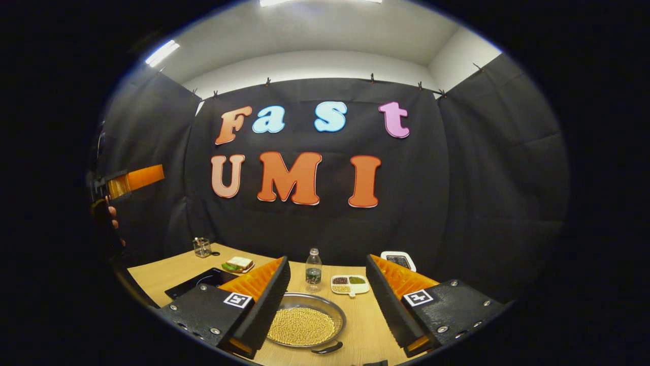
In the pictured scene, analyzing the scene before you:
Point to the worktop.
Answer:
(167, 269)

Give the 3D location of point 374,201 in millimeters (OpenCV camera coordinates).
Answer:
(251, 83, 808)

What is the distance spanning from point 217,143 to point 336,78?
90.9 centimetres

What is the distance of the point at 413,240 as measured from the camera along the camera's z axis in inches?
30.78

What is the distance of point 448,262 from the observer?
26.19 inches

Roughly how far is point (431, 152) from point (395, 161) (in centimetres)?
25.9

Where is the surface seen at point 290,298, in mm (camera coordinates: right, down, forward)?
(-111, 399, 397)

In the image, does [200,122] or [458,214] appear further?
[200,122]

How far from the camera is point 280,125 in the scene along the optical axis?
33.17 inches

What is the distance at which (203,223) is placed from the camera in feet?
2.770

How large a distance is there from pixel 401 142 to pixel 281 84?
2.884ft

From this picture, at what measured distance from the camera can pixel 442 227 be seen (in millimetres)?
770

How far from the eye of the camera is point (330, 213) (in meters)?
0.824

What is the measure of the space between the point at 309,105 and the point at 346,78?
1.225 feet

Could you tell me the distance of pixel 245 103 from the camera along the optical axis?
85.2 centimetres

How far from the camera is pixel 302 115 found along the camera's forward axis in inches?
33.07
